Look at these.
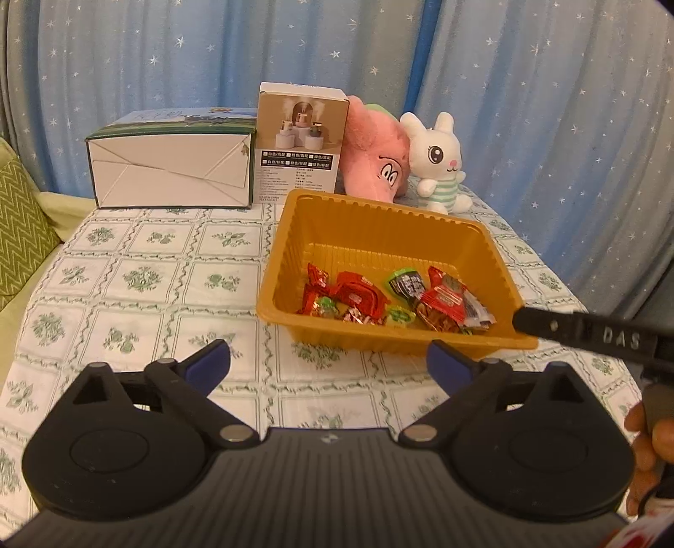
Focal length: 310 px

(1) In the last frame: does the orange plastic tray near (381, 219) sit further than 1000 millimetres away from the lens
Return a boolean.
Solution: false
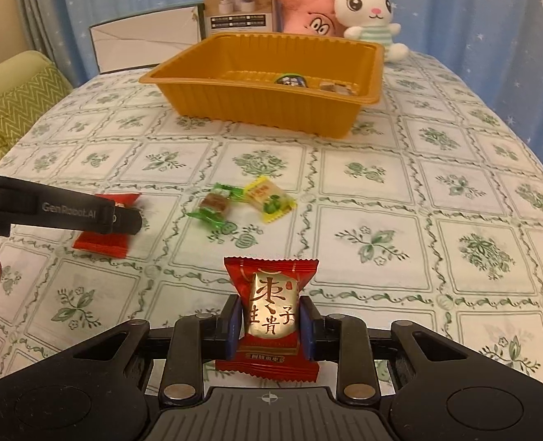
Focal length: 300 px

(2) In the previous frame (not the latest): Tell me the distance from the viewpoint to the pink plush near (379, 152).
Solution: 480 millimetres
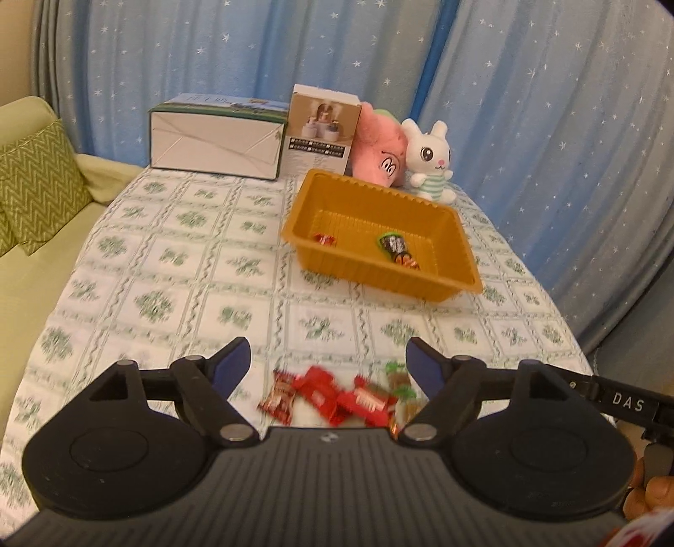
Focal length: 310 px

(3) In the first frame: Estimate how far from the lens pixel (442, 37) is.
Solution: 494 millimetres
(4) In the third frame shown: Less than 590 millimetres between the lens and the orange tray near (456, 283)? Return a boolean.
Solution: true
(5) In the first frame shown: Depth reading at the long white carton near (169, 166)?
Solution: 402 millimetres
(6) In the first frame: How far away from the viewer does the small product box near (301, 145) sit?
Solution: 440 millimetres
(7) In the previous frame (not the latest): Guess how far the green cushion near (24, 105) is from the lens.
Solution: 839 millimetres
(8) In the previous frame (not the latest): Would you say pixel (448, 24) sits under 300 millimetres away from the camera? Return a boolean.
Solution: false
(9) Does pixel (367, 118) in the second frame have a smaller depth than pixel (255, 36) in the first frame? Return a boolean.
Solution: true
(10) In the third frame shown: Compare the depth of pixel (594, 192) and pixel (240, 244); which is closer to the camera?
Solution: pixel (240, 244)
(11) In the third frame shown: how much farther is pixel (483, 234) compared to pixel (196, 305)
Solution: 284 millimetres
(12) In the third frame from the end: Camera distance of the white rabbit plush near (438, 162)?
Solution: 463 millimetres
